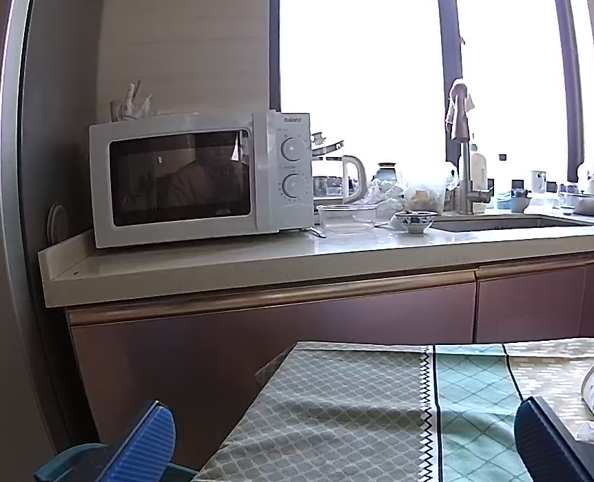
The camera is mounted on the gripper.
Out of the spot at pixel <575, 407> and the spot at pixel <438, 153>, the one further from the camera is the spot at pixel <438, 153>.
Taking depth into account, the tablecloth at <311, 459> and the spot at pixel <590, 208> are 153 centimetres apart.
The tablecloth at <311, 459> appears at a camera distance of 29 centimetres.
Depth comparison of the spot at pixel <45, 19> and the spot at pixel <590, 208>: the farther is the spot at pixel <590, 208>.
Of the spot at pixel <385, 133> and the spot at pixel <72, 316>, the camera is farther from the spot at pixel <385, 133>.
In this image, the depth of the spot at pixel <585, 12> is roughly 145 centimetres.
